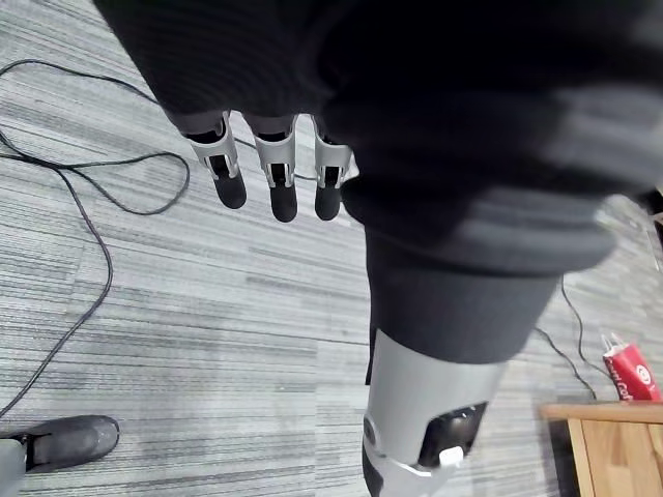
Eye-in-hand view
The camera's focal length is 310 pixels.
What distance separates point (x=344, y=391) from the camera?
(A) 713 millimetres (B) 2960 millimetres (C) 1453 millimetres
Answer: A
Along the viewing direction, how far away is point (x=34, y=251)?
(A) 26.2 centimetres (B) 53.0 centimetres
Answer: B
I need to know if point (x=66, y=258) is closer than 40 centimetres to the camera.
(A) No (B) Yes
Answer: A
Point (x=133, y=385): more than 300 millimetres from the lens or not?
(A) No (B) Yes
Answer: B
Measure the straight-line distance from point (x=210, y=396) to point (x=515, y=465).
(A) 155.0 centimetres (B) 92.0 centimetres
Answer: B
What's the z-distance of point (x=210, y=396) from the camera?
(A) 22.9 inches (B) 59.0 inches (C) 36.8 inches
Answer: A
